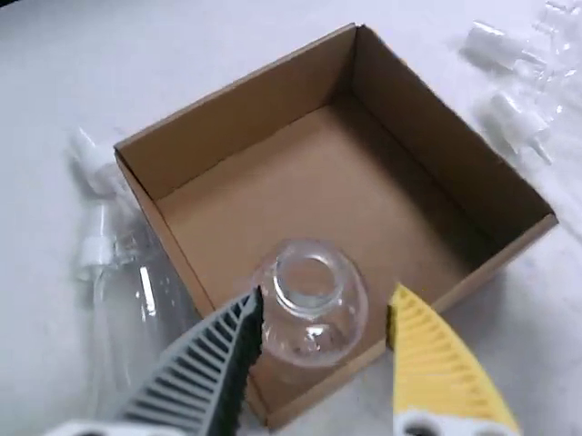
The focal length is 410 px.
Tell me the distance from the viewpoint to pixel (284, 401). Measure in mm. A rough figure will do.
Answer: 219 mm
The capped bottle at (119, 273) — depth (mm)? A rough figure will do.
Answer: 244 mm
100 mm: is pixel (62, 183) farther than that from the camera?
Answer: yes
Can you see whether pixel (201, 262) or pixel (452, 344) is farther from the camera?
Answer: pixel (201, 262)
Estimate depth: pixel (95, 205). Measure in mm. A rough figure will do.
Answer: 269 mm
Depth reading at pixel (554, 68) (mm)? A rough figure will do.
Answer: 284 mm
Pixel (11, 174) closer than 360 mm to the lens?
Answer: yes
